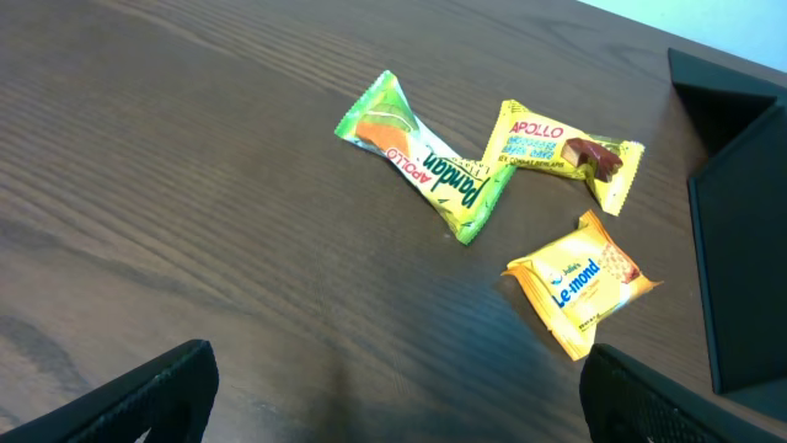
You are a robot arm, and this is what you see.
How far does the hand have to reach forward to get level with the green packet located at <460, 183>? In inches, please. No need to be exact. about 6 inches
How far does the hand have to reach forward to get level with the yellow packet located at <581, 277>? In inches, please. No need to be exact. about 4 inches
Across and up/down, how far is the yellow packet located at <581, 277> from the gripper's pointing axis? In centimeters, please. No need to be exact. right: 10 centimeters / down: 5 centimeters
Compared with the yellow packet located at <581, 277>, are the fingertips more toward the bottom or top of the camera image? bottom
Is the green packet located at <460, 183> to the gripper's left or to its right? right
